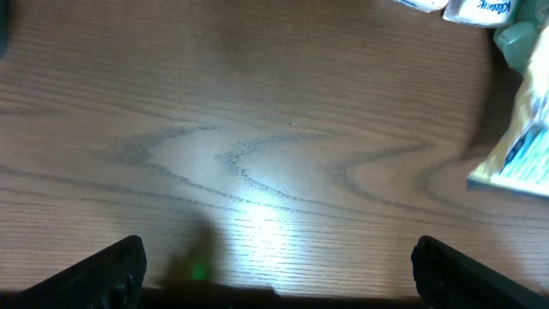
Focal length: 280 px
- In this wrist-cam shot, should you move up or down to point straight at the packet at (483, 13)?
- Up
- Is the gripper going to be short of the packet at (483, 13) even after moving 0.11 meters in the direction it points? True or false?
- True
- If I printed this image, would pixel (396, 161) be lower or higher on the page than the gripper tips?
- Higher
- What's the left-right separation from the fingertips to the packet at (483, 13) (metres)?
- 0.178 meters to the right
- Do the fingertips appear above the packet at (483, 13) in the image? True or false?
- False
